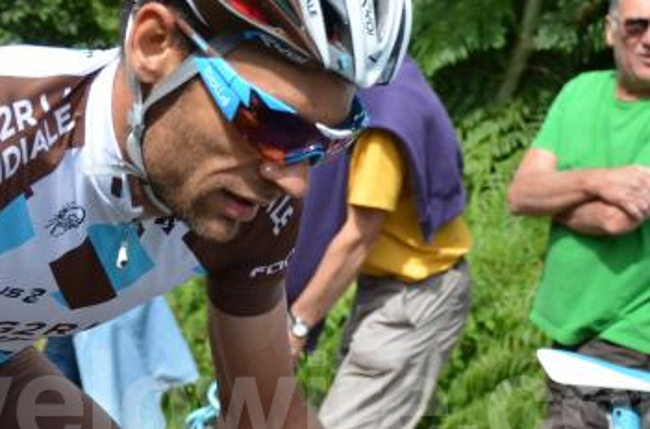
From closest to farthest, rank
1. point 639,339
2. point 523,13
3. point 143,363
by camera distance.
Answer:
point 639,339
point 143,363
point 523,13

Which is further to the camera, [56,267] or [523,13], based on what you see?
[523,13]

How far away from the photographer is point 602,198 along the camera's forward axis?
4971 millimetres

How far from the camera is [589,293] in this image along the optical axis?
503cm

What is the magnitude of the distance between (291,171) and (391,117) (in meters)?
2.75

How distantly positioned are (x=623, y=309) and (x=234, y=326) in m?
2.32

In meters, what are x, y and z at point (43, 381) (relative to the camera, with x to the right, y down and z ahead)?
(-0.55, 0.33, 3.20)

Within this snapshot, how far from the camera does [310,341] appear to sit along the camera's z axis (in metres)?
5.69

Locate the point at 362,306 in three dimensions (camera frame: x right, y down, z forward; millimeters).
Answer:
(123, 306, 5504)

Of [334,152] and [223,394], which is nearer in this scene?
[334,152]

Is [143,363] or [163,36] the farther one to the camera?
[143,363]

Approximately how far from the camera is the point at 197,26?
2434 millimetres

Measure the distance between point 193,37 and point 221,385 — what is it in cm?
80

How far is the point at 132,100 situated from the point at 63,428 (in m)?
0.89

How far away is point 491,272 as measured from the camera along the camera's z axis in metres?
7.21

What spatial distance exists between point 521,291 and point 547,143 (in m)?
1.84

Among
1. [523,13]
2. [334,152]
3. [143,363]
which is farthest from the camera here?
[523,13]

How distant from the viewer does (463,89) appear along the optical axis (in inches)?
347

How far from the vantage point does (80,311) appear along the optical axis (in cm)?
282

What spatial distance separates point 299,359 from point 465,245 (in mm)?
691

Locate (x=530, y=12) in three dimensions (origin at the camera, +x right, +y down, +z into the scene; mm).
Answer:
(1091, -1077, 8773)

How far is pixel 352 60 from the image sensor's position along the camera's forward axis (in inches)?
93.3

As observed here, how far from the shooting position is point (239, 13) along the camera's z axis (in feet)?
7.79
